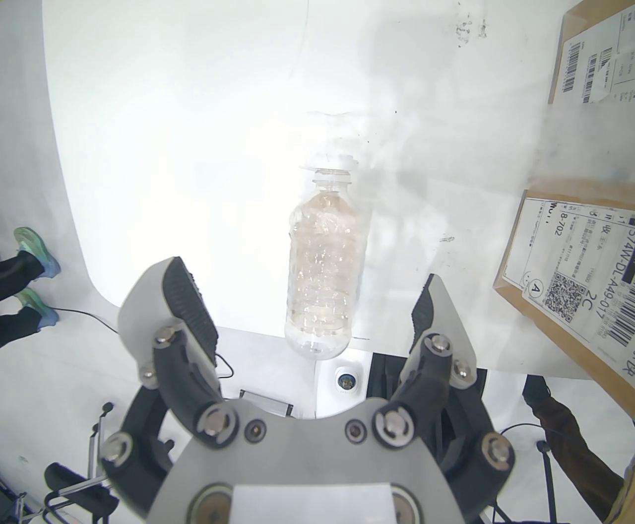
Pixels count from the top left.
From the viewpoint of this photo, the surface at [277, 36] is 18.4 cm away.
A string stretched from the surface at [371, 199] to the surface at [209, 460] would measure 21.6 cm.
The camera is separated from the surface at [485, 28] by 16.1 cm.
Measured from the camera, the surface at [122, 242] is 28.3 cm away.
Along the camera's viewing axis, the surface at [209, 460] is 5.3 cm out.
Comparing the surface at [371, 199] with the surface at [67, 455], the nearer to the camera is the surface at [371, 199].
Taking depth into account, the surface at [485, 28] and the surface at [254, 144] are 20.6 cm apart.
